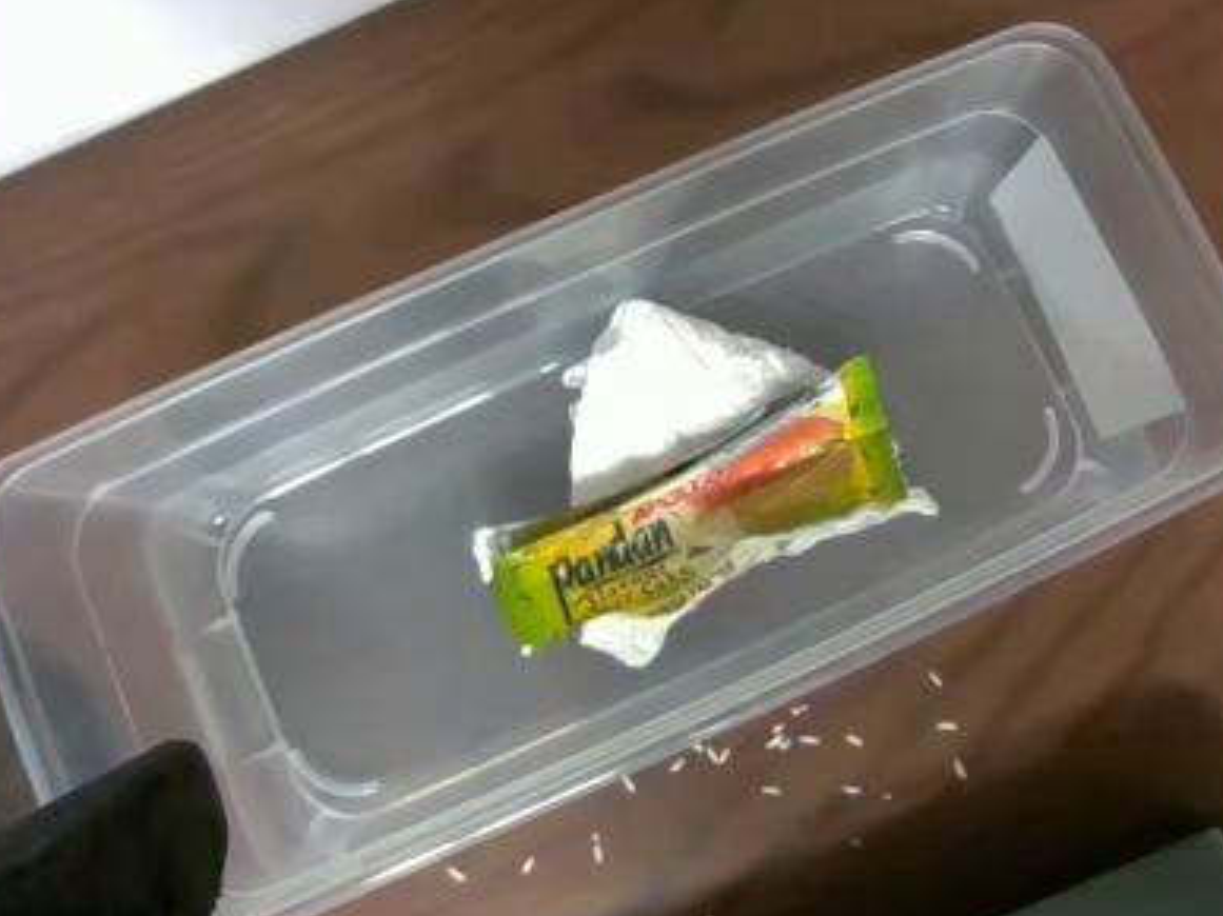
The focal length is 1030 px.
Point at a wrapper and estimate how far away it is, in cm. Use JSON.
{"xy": [699, 522], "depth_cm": 31.2}
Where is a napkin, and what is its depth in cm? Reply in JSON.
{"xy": [684, 390], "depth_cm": 31.3}
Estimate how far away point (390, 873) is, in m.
0.338
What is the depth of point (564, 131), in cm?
37.4
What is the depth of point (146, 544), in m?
0.340
